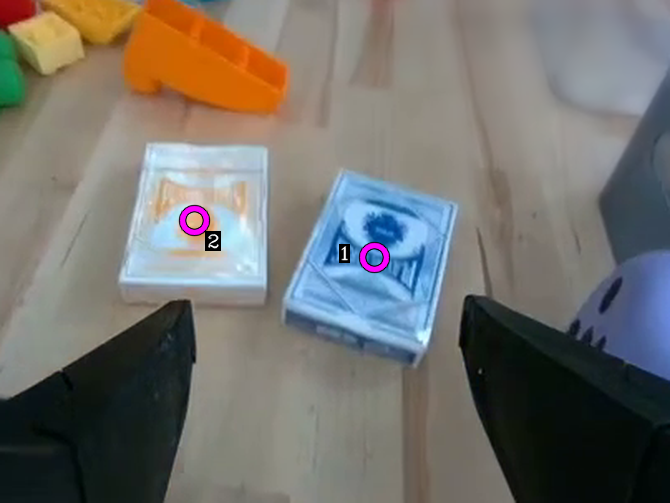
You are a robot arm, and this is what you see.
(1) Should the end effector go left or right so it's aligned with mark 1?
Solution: right
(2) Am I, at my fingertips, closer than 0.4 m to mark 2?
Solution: yep
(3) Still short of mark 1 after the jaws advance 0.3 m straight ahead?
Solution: nope
